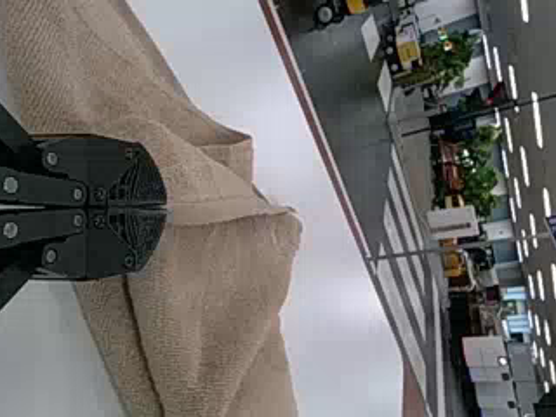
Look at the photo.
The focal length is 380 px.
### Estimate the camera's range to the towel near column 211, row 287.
12.3 in

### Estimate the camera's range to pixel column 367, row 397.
23.7 in

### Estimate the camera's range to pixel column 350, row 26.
209.8 in

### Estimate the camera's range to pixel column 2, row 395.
7.5 in

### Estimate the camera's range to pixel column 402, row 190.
245.8 in

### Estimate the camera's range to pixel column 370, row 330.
26.6 in

